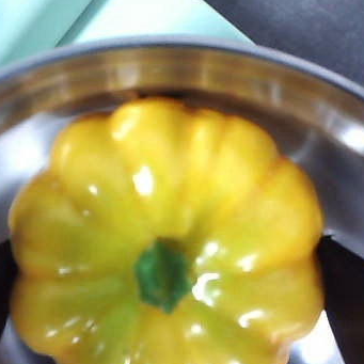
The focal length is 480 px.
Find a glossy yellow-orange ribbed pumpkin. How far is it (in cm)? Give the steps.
Pixel: (167, 296)
Endpoints: (13, 247), (314, 247)
Span in pixels = 314 − 13 = 301 px
True span ≈ 6.2 cm
Distance from the camera = focal length × true span ÷ span in pixels = 480 × 6.2 ÷ 301 = 9.9 cm
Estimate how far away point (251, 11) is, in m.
0.235
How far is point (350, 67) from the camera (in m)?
0.234
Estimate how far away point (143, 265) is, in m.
0.092
